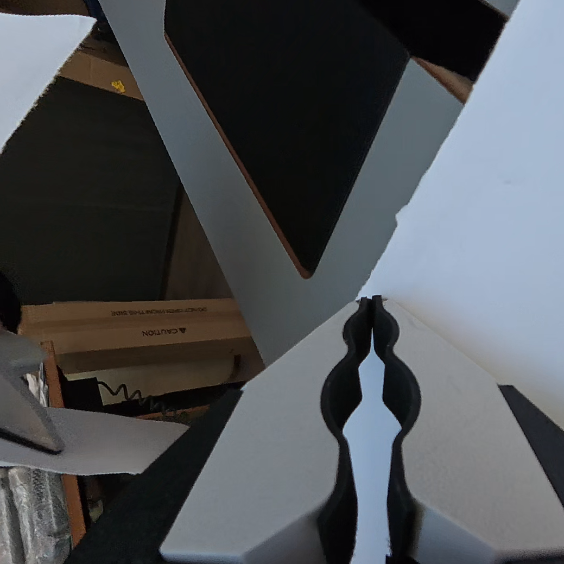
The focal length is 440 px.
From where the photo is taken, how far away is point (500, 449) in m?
0.070

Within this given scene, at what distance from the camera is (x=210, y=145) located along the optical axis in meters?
0.297

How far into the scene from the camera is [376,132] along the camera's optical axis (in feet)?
0.506

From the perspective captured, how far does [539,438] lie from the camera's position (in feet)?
0.232

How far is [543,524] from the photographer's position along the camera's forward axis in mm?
55

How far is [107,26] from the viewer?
2303 mm

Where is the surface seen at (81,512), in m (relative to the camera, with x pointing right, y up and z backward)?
(-0.525, -0.645, -1.264)

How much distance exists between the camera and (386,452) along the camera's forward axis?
0.157m

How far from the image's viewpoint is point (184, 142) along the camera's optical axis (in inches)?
13.42

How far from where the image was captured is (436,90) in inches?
5.10
